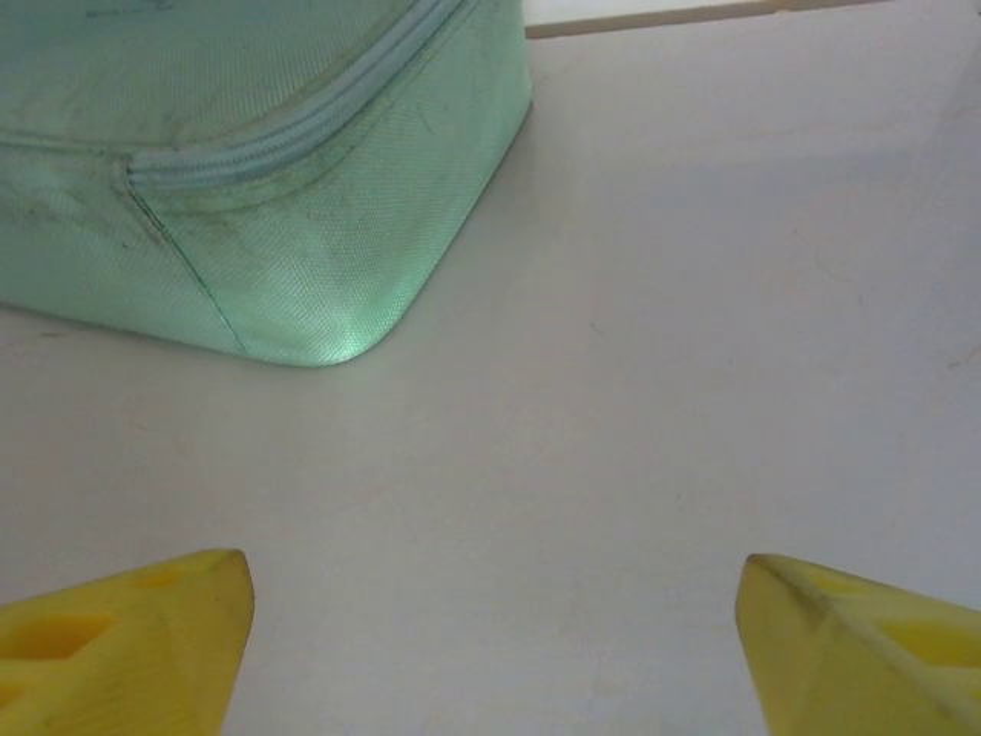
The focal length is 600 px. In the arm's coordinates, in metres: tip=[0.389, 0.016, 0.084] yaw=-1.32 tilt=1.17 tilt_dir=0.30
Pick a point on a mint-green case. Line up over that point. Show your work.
Mint-green case: at (293, 184)
Spot straight below the gripper: (526, 687)
Gap right in the image ≈ -0.056 m
Gap up in the image ≈ 0.109 m
Image right, in the arm's axes = (cos(yaw), sin(yaw)) = (cos(-1.32), sin(-1.32)) = (0.248, -0.969)
Image up, in the arm's axes = (-sin(yaw), cos(yaw)) = (0.969, 0.248)
Move = gap right × image right + gap up × image up = -0.056 × (0.248, -0.969) + 0.109 × (0.969, 0.248) = (0.092, 0.081) m
Target = tip + move = (0.389, 0.016) + (0.092, 0.081) = (0.481, 0.097) m
Distance to move = √(0.092² + 0.081²) = 0.123 m
Lined up before moving (within 0.02 m)? 0.123 ≥ 0.02, so no
